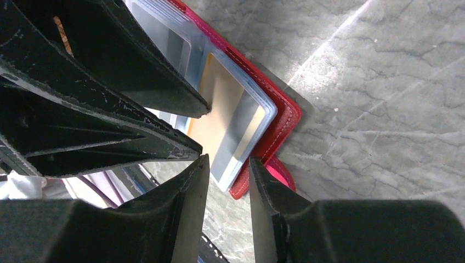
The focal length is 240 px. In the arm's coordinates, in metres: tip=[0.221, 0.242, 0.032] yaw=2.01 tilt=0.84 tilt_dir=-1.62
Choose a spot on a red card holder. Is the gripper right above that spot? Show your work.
Red card holder: pixel (288, 117)
Going straight down, the gripper lands at: (238, 154)
Error right in the image: about 0.030 m
Error up in the image: about 0.035 m
Image right, in the arm's axes = (cos(yaw), sin(yaw)) = (cos(2.01), sin(2.01)) = (-0.425, 0.905)
Image up, in the arm's axes = (-sin(yaw), cos(yaw)) = (-0.905, -0.425)
Move = error right * image right + error up * image up = 0.030 * (-0.425, 0.905) + 0.035 * (-0.905, -0.425) = (-0.044, 0.012) m
New position = tip + move = (0.221, 0.242) + (-0.044, 0.012) = (0.177, 0.254) m
Distance to move = sqrt((-0.044)^2 + 0.012^2) = 0.046 m
Lined up (within 0.02 m)? 0.046 >= 0.02, so no
